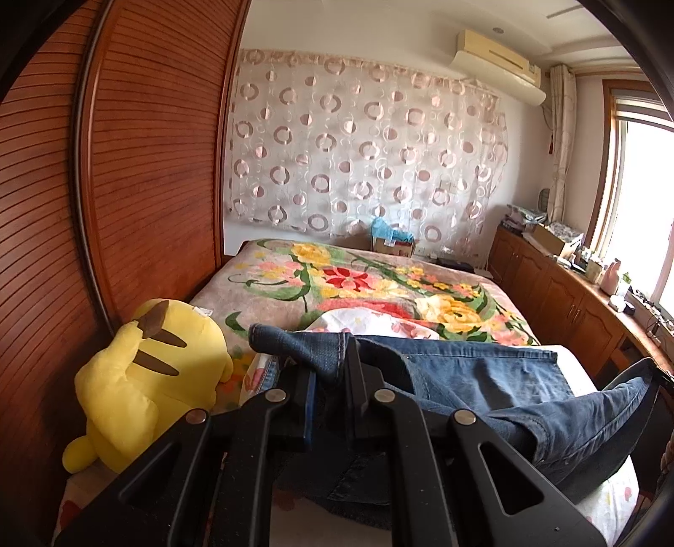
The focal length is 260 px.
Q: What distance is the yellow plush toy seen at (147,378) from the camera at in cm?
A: Around 32.2 cm
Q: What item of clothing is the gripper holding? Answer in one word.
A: Jeans
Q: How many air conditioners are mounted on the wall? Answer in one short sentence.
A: There is one air conditioner on the wall.
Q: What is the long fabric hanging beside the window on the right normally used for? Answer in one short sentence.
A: It is a curtain, used to block light and give privacy.
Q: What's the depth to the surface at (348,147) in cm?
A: Around 165.4 cm
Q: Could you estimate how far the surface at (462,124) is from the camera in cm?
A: Around 148.5 cm
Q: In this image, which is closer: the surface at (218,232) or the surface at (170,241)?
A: The surface at (170,241)
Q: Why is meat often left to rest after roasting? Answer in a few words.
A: To help it keep its juices
